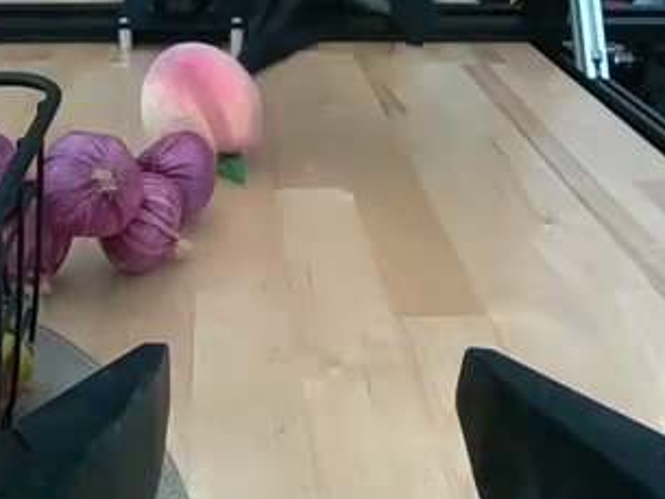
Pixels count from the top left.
Question: please estimate depth for point <600, 33>
Round it.
Answer: 0.68 m.

Question: What is the distance between the camera and point <363, 197>? Round it.
Answer: 0.45 m.

Question: So how far is point <134, 168> from point <210, 129>? Round it.
Answer: 0.11 m.

Question: What's the camera depth reading for point <264, 327>? Round it.
Answer: 0.33 m.

Question: What's the straight distance from point <600, 33> over to point <349, 256>? Round it.
Answer: 0.42 m.

Question: which is nearer, point <175, 323> or point <349, 256>
Answer: Point <175, 323>.

Question: Now find how far point <264, 327> is from point <175, 323>. Round it.
Answer: 0.04 m.

Question: Please tell me the depth of point <210, 129> as seen from the camera. Round it.
Answer: 0.42 m.

